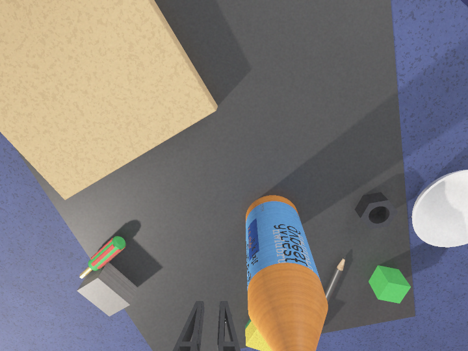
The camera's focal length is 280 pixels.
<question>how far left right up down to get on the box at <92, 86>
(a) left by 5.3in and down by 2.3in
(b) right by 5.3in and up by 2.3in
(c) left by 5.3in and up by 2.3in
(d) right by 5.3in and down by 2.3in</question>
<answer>(c) left by 5.3in and up by 2.3in</answer>
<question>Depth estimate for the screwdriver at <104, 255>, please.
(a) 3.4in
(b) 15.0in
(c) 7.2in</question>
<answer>(b) 15.0in</answer>
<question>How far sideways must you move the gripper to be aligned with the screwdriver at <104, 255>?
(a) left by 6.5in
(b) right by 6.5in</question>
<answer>(a) left by 6.5in</answer>
